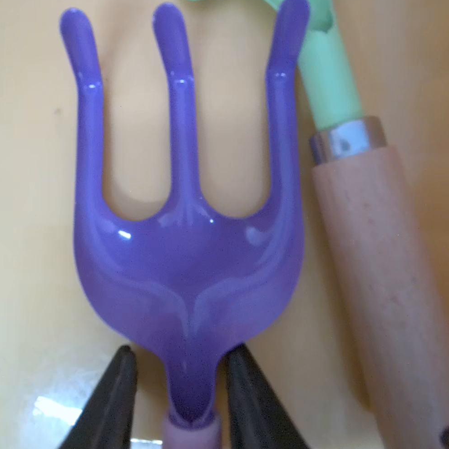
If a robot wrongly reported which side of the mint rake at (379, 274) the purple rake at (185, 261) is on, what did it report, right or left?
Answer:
Right
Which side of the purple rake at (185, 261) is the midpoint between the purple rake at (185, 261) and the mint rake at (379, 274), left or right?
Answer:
Right
